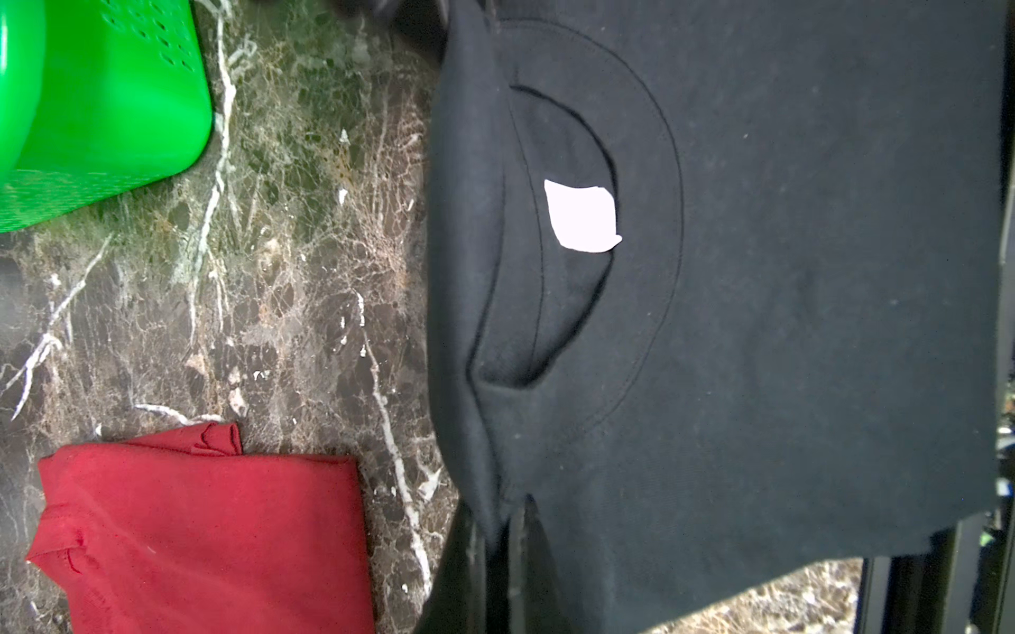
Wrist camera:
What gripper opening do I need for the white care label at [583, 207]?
I'd estimate 3 cm.

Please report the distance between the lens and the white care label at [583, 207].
Roughly 15 cm.

